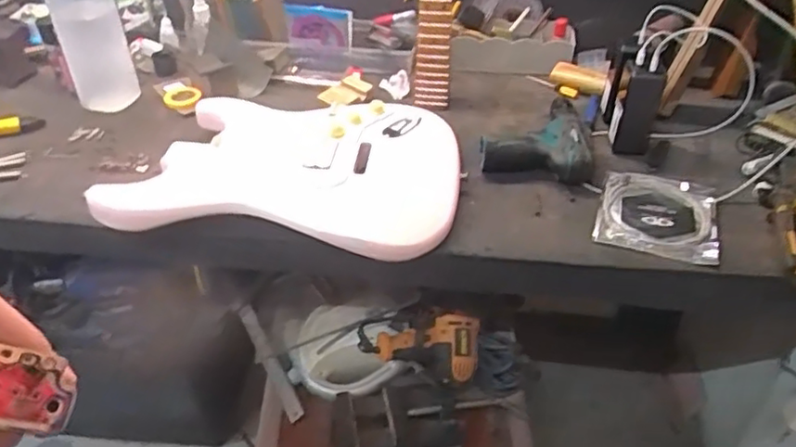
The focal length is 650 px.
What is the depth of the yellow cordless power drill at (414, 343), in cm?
103.4
